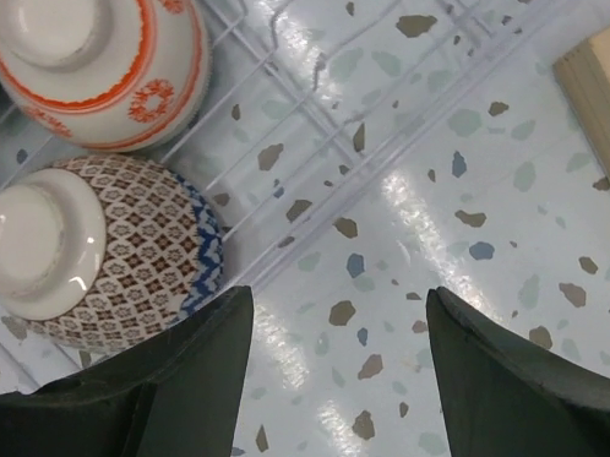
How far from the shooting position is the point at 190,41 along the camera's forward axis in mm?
240

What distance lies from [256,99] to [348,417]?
0.711ft

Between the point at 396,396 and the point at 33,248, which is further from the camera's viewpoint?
the point at 396,396

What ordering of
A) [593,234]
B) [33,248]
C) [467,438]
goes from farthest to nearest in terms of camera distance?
1. [593,234]
2. [33,248]
3. [467,438]

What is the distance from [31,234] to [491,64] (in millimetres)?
272

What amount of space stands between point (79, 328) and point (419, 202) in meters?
0.204

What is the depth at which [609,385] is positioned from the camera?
74mm

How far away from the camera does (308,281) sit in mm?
316

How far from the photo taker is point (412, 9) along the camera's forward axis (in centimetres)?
30.1

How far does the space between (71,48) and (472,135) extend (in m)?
0.224

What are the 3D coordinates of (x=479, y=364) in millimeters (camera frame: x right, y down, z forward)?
(34, 26, 90)

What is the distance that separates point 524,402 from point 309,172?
25.4cm

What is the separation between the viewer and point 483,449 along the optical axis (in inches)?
3.45

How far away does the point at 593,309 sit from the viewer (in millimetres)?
295

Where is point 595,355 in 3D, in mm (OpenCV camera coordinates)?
(189, 83, 296)

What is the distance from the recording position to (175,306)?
0.807 feet

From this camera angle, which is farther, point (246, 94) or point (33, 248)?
point (246, 94)

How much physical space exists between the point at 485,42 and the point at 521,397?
0.280 metres

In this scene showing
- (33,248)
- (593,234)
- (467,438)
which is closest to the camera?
(467,438)

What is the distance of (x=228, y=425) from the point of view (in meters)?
0.121

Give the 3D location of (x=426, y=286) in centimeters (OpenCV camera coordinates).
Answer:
(7.9, 3.7, 30.7)

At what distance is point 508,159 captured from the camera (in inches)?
11.71

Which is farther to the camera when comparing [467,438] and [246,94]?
[246,94]
